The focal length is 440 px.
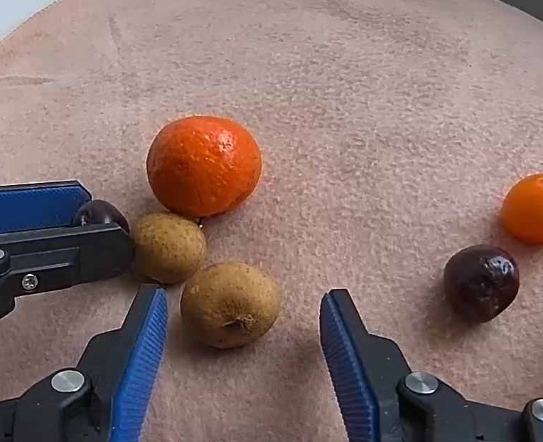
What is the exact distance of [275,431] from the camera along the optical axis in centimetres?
11.4

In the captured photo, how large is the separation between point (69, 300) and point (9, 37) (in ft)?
0.76

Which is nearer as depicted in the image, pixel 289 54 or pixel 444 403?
pixel 444 403

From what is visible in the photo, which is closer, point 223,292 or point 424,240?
point 223,292

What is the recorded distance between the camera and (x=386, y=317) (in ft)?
0.43

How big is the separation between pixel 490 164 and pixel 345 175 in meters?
0.06

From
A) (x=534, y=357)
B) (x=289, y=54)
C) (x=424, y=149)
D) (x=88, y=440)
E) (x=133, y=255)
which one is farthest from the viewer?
(x=289, y=54)

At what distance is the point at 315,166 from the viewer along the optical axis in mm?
167

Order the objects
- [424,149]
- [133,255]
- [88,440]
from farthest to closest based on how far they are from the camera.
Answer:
[424,149] > [133,255] > [88,440]

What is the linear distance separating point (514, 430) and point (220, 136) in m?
0.12

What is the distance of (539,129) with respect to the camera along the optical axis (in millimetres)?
160

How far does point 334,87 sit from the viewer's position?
0.19m

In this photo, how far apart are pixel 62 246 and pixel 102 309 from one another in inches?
1.22

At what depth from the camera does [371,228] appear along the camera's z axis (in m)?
0.15

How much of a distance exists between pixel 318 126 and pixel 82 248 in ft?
0.34

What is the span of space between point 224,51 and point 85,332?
155mm

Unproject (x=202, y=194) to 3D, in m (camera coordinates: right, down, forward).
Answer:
(-0.022, -0.009, 0.141)

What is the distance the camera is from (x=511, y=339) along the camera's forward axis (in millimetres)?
119

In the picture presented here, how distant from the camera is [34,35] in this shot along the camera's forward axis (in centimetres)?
26.1

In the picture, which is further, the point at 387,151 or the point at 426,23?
the point at 426,23

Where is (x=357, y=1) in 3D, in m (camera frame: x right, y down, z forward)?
(0.052, -0.125, 0.226)

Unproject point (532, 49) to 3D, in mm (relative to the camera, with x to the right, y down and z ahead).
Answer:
(140, -87, 189)

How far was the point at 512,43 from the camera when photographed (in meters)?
0.19
